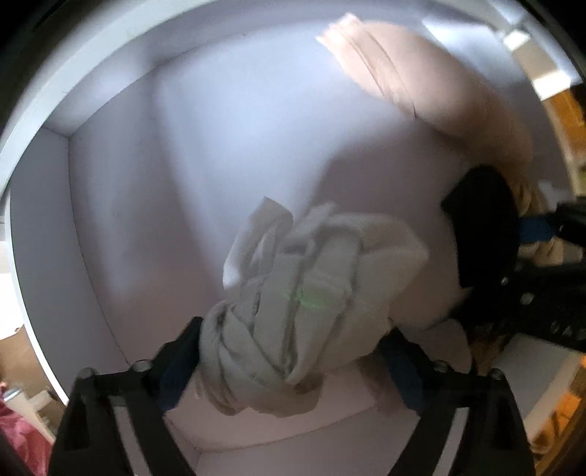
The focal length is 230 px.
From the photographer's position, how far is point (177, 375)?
7.2 centimetres

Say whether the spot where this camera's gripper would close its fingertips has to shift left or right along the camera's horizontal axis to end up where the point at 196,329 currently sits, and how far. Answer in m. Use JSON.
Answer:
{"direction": "left", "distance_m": 0.045}

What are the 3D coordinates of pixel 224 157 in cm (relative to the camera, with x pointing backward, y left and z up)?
(-13.8, 4.5, 6.5)

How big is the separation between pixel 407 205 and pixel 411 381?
0.117 m

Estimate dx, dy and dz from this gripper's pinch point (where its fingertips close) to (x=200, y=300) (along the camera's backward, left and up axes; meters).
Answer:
(-0.009, 0.061, 0.003)

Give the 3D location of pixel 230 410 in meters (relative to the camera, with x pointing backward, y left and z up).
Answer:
(-0.091, 0.031, -0.079)

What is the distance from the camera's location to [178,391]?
0.071m

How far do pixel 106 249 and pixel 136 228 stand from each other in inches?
1.50

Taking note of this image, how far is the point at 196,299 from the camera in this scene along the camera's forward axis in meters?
0.140

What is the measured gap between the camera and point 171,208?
13.8 centimetres

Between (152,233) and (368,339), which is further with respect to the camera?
(152,233)

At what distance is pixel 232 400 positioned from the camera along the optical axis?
84mm

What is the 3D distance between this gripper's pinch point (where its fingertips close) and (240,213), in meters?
0.069

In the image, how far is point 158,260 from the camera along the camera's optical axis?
0.139 metres

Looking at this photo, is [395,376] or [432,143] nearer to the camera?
[395,376]

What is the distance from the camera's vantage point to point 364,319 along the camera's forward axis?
0.257ft

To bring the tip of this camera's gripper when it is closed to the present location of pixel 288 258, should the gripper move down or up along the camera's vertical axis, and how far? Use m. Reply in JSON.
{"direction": "up", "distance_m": 0.033}

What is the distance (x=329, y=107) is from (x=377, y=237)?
11.5 cm

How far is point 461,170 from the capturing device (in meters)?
0.143

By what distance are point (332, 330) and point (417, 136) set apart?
0.161 meters

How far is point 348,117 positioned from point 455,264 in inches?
5.41

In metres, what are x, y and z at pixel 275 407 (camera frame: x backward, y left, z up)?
(-0.081, 0.007, -0.066)

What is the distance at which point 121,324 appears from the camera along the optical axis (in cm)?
13.9

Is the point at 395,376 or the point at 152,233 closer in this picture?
the point at 395,376
